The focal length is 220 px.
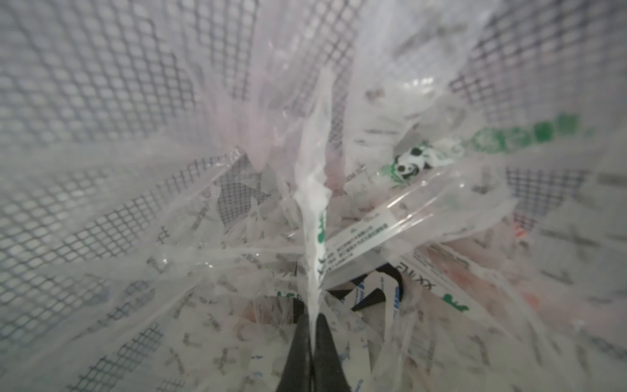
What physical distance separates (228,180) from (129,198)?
0.126ft

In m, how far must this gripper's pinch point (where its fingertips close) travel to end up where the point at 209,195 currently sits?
0.07

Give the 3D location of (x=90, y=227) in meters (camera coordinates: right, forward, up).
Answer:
(-0.068, 0.068, -0.008)

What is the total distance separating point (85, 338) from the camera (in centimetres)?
7.6

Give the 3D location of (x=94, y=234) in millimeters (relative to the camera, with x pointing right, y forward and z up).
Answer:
(-69, 70, -11)

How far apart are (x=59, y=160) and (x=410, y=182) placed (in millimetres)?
96

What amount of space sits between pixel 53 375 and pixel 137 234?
0.149 feet

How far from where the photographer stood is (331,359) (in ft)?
0.22

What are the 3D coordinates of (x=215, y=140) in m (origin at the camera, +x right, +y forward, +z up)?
(-0.034, 0.077, 0.019)

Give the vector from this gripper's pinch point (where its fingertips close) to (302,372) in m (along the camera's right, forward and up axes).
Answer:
(-0.003, -0.033, 0.004)

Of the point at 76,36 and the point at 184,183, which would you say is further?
the point at 184,183

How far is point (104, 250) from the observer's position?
0.245ft

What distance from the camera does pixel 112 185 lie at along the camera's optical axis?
6.3 centimetres

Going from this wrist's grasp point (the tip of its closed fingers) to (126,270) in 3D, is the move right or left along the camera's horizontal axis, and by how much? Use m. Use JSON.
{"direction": "left", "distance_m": 0.069}

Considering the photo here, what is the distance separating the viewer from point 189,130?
0.07m

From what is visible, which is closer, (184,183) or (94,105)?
(94,105)

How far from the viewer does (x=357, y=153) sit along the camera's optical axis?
81 mm

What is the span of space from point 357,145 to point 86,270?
0.327 feet

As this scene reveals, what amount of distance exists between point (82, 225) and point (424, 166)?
10.7 cm

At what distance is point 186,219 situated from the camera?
9.0 cm

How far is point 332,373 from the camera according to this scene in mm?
62

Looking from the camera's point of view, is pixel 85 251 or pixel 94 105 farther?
pixel 85 251

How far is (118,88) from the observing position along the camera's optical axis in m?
0.05
